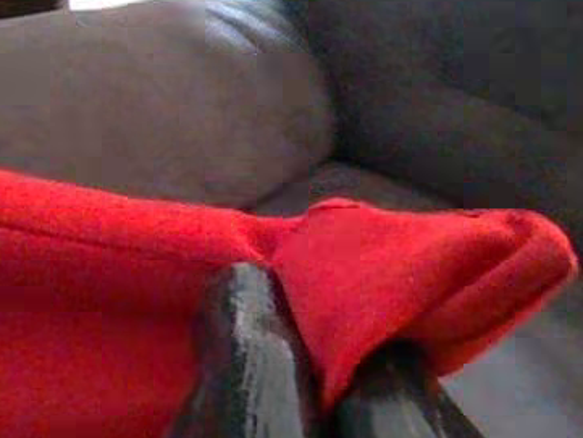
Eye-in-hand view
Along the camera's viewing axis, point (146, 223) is 9.9 centimeters out.
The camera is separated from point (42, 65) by 53.6 centimeters.
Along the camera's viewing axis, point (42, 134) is 49.3 centimeters out.
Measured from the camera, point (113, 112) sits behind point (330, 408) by 48.9 centimeters.
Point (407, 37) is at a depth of 77.5 centimeters.
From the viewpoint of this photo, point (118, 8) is 66.6 centimeters away.
